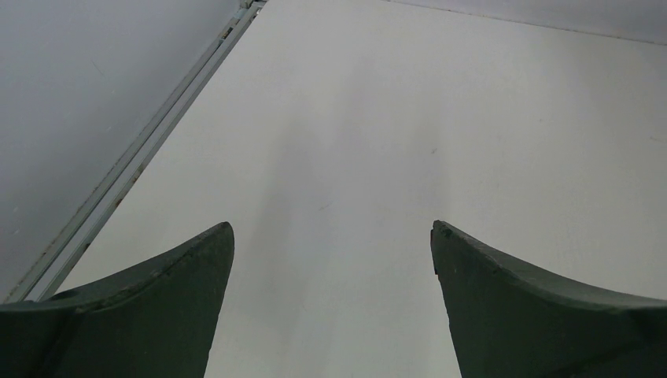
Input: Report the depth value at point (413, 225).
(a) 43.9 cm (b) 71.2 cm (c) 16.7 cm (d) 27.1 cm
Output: (d) 27.1 cm
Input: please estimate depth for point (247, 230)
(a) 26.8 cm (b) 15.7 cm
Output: (a) 26.8 cm
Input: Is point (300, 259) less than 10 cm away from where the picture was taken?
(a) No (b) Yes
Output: (a) No
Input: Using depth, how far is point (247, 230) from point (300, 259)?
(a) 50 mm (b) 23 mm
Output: (a) 50 mm
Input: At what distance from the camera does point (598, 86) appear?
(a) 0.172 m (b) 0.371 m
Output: (b) 0.371 m
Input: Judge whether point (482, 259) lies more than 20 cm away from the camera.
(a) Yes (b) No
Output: (b) No
